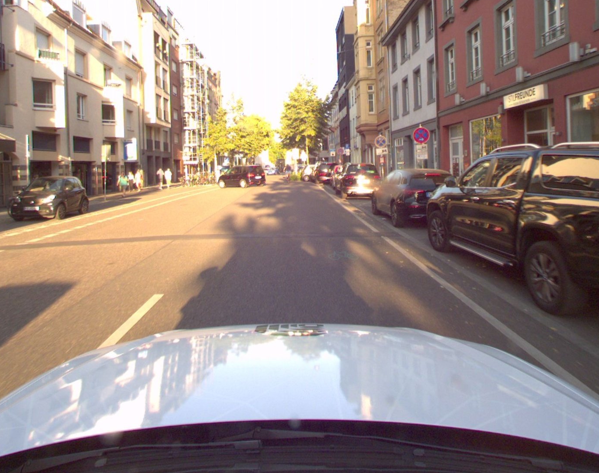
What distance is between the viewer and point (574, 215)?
411 centimetres

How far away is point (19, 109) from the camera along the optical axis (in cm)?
1914

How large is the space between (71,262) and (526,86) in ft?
40.3

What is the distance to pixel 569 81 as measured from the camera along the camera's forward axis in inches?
395

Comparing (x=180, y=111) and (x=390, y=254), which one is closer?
(x=390, y=254)

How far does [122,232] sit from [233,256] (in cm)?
464

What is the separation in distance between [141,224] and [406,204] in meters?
7.32

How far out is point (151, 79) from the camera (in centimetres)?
3556

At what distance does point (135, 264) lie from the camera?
680cm

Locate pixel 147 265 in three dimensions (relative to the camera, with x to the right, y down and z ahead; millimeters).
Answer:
(-2425, 426, 6742)

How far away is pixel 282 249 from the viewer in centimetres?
785

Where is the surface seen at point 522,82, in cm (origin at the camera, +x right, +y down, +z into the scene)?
(643, -440, 1185)

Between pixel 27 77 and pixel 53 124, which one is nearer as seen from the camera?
pixel 27 77

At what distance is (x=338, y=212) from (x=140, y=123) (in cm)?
2784

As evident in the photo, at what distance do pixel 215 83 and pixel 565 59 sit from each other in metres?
66.9

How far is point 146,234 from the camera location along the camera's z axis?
390 inches

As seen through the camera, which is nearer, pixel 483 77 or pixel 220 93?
pixel 483 77

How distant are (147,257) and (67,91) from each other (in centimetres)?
2123

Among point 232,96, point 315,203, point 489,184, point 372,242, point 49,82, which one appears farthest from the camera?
point 232,96

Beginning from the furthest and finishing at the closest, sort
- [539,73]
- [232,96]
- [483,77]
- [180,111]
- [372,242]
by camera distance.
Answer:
[232,96]
[180,111]
[483,77]
[539,73]
[372,242]

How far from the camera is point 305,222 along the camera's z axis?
1139 centimetres

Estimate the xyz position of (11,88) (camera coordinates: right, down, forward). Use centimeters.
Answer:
(-1382, -694, 1867)

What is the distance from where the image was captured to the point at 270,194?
2256 centimetres
